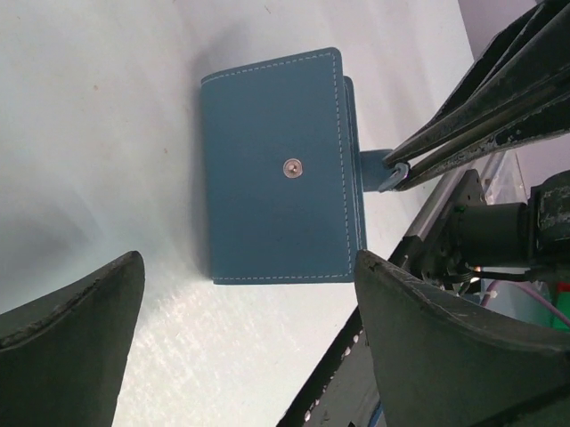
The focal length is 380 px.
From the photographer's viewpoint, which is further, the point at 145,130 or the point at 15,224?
the point at 145,130

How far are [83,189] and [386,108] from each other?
0.272 meters

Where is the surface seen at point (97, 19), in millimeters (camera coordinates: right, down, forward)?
(-82, -86, 161)

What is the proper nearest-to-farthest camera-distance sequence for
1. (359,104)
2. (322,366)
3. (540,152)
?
(322,366) → (359,104) → (540,152)

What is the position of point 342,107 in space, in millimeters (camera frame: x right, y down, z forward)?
(24, -45, 166)

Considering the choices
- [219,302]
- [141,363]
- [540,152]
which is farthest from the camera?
[540,152]

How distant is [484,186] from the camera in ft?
1.692

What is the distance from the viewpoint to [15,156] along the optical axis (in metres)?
0.133

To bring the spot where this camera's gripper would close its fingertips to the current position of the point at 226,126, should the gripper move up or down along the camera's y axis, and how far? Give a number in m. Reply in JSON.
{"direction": "up", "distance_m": 0.060}

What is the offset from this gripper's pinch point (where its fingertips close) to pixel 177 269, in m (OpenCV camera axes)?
(-0.037, 0.009, 0.031)

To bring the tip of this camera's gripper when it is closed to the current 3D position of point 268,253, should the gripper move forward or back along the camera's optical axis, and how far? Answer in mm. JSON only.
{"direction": "forward", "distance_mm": 25}

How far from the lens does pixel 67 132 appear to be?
14.8 cm

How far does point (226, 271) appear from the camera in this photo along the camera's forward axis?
7.08 inches

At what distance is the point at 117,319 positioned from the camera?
0.374 feet

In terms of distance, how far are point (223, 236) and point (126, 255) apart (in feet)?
0.182

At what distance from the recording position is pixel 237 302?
0.672 feet

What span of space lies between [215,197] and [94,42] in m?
0.086

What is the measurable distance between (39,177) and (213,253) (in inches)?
3.20

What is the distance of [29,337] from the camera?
0.069 metres

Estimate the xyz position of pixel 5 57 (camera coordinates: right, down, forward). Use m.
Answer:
(-0.104, -0.059, 0.134)

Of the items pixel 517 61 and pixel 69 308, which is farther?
pixel 517 61

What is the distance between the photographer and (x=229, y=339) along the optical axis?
199mm

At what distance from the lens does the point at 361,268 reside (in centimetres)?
14.3

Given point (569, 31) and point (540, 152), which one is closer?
point (569, 31)

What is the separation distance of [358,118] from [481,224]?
0.555ft

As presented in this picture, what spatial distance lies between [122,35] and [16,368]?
154 millimetres

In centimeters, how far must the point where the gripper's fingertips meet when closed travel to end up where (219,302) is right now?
5.9
